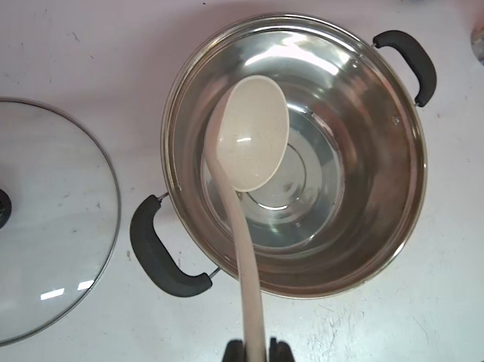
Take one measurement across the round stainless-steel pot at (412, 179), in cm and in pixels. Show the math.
True span ~ 25.6 cm
Opposite edges: (293, 13), (293, 298)
Span in the image = 298 - 13 = 285 px
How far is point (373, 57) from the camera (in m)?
0.33
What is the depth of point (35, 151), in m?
0.35
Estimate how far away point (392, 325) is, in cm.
40.2
